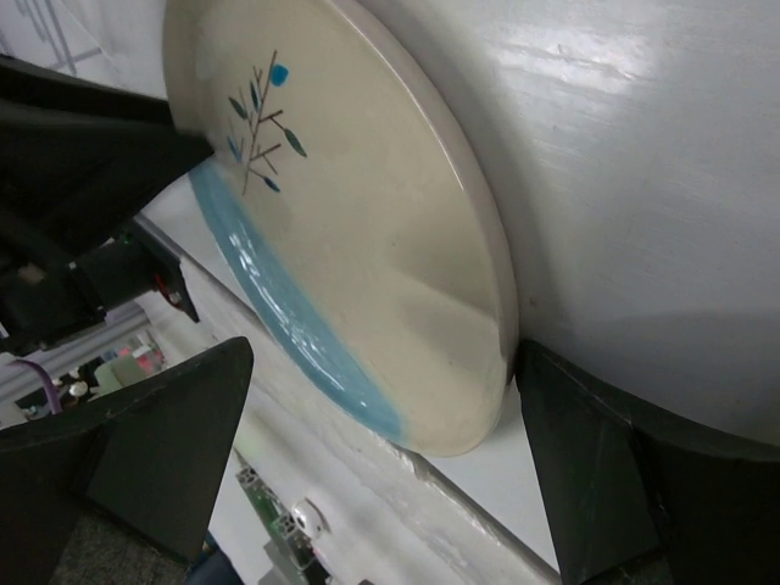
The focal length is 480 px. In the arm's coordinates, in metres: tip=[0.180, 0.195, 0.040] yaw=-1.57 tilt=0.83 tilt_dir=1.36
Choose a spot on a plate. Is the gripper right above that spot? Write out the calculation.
Plate: pixel (345, 200)
Going straight down, the gripper lands at: (438, 311)
Gap right in the picture ≈ -0.045 m
Gap up in the picture ≈ 0.024 m
Picture right, in the arm's axes = (cos(yaw), sin(yaw)) = (cos(-1.57), sin(-1.57)) = (0.001, -1.000)
Picture up, in the arm's axes = (-sin(yaw), cos(yaw)) = (1.000, 0.001)
Move = gap right × picture right + gap up × picture up = -0.045 × (0.001, -1.000) + 0.024 × (1.000, 0.001) = (0.024, 0.045) m
Goal = tip + move = (0.180, 0.195) + (0.024, 0.045) = (0.204, 0.240) m
Length of the move = √(0.024² + 0.045²) = 0.051 m
Lined up (within 0.02 m)? 0.051 ≥ 0.02, so no
